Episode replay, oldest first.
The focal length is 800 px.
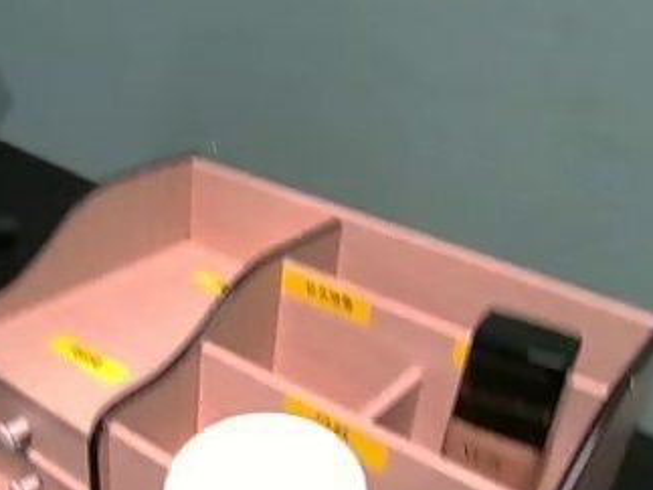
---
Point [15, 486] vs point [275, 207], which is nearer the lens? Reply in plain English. Point [15, 486] is closest.
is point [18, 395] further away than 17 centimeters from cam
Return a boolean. True
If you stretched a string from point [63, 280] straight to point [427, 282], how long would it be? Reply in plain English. 19 centimeters or so.
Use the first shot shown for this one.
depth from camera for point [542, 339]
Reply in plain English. Around 30 centimeters.
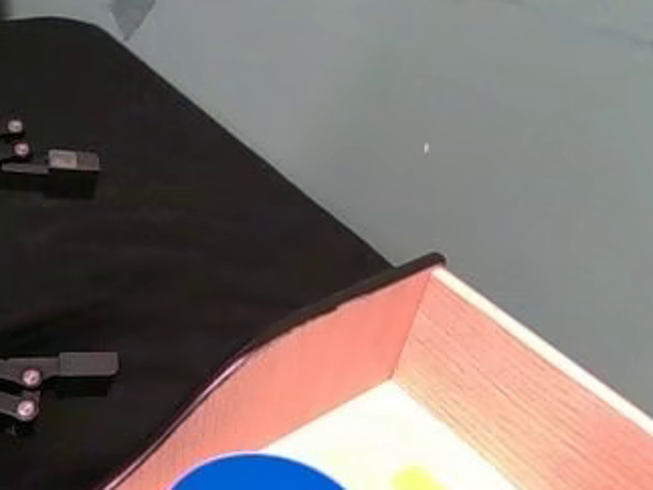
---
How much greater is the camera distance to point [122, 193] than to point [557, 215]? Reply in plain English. Estimated 9 centimeters.
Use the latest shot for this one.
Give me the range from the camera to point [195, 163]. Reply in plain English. About 58 centimeters.
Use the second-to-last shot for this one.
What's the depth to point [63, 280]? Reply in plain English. Close to 42 centimeters.
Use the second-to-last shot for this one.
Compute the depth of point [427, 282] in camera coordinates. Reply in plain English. Its depth is about 41 centimeters.
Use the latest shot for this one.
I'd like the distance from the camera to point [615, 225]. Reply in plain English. It's about 41 centimeters away.
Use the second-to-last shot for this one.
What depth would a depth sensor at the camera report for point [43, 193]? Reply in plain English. That's 77 centimeters.
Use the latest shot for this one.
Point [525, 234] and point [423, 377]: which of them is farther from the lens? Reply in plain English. Probably point [525, 234].
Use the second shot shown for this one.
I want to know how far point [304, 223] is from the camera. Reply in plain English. Somewhere near 55 centimeters.
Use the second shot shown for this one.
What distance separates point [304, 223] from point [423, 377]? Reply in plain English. About 27 centimeters, straight-line.
